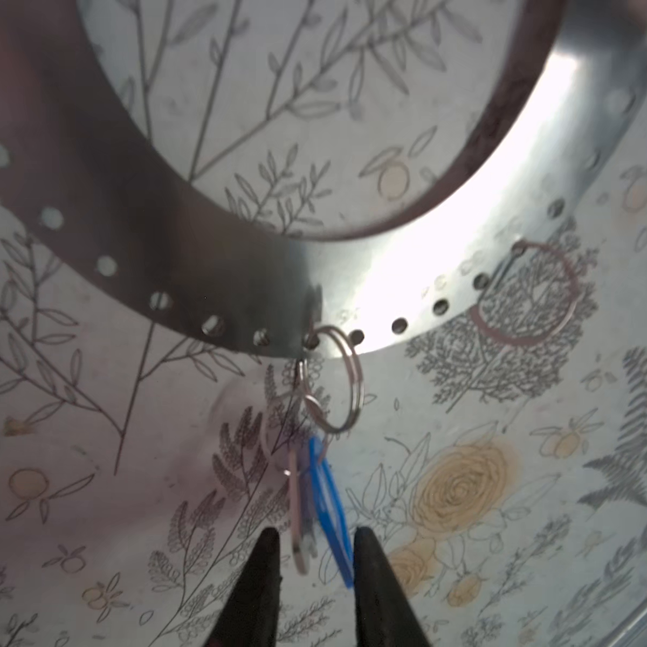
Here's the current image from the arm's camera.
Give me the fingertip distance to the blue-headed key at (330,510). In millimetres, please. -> 10mm.
